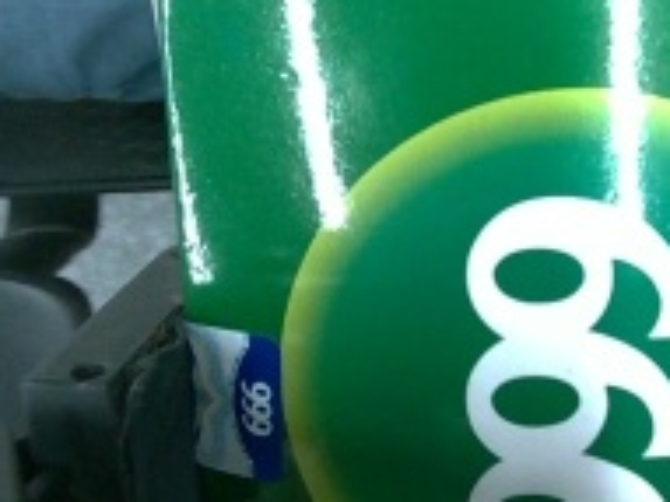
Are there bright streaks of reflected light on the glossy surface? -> Yes, bright white streaks.
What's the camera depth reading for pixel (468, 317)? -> 6.3 cm
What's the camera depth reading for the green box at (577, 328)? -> 6.1 cm
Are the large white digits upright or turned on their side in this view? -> The large white digits are turned on their side.
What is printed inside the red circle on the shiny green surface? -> The circle is green with a yellow-green rim, and has large white digits.
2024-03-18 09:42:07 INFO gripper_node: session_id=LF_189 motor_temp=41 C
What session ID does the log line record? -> The log line records the session ID LF_189.
